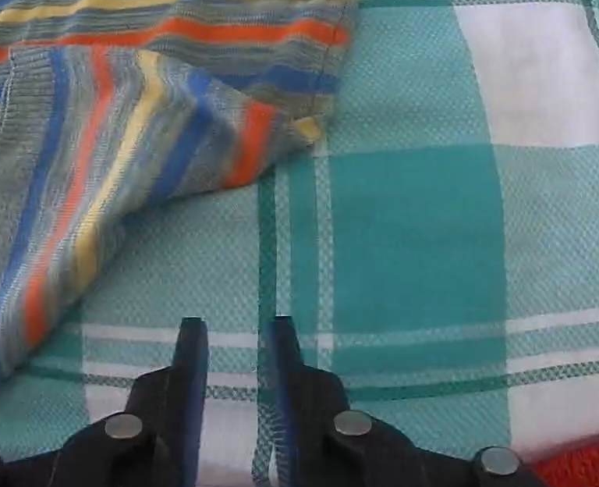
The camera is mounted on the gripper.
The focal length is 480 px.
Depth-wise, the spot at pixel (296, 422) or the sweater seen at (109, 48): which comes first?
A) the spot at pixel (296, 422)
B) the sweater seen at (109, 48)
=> A
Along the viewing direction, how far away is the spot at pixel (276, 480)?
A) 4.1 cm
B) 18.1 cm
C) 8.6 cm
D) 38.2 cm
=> B
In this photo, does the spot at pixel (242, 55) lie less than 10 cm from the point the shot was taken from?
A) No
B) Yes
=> A
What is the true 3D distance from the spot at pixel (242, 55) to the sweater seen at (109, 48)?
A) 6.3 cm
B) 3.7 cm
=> A
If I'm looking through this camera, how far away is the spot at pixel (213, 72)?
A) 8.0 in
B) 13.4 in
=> A
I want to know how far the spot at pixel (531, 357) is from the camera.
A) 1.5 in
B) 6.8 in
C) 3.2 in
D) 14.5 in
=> B
